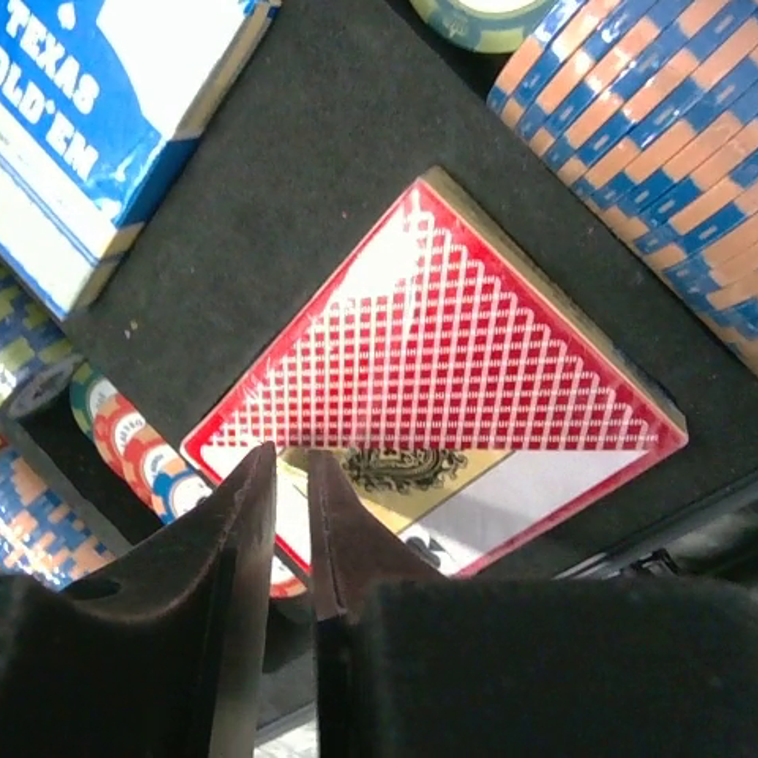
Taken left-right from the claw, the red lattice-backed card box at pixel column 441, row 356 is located 1.1 in right.
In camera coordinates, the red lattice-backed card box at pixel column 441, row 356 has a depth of 5.1 in.
